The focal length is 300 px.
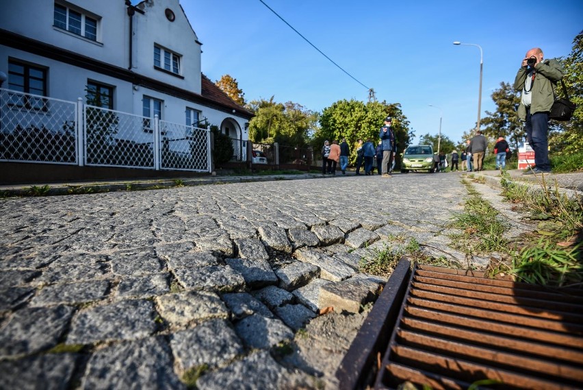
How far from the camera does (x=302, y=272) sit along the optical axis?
2.03 metres

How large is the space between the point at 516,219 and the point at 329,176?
9847mm

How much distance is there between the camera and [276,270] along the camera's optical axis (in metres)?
2.05

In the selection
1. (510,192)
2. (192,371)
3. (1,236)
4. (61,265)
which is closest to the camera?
(192,371)

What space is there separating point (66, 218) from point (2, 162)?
14.2 ft

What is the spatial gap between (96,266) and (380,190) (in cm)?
549

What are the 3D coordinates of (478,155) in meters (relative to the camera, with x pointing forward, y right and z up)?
(14.05, 8.87, 1.88)

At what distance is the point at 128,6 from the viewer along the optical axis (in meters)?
12.7

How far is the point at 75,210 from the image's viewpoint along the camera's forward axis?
347 cm

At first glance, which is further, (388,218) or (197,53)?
(197,53)

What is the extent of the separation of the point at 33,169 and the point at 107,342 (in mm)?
6955

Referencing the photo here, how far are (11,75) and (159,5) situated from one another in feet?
23.7

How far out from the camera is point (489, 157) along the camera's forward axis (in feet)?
95.1

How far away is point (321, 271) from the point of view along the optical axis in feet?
6.88

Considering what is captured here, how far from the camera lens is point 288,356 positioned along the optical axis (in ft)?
3.89

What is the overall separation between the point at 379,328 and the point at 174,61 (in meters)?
16.9

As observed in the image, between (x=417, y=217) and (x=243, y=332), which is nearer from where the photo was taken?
(x=243, y=332)

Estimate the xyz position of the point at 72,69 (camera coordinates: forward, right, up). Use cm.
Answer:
(1071, -792, 452)

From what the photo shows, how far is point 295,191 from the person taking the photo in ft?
19.3

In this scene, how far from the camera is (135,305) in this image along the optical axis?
134 cm

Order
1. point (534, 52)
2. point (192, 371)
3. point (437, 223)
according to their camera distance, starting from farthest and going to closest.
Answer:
point (534, 52) > point (437, 223) > point (192, 371)

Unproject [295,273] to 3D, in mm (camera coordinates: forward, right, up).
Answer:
(2016, 30, -530)

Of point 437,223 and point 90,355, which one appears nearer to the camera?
point 90,355
